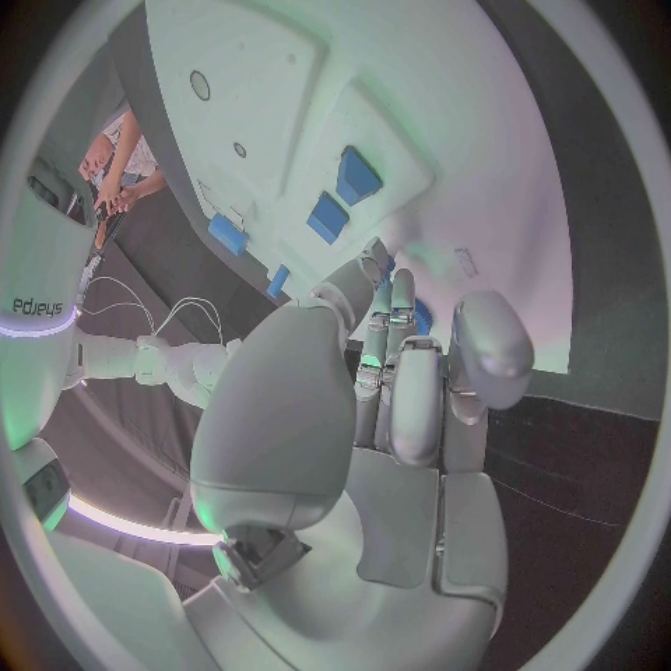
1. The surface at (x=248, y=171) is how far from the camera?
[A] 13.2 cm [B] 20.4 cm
A
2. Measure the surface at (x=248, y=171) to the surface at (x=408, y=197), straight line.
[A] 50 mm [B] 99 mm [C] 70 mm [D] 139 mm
D
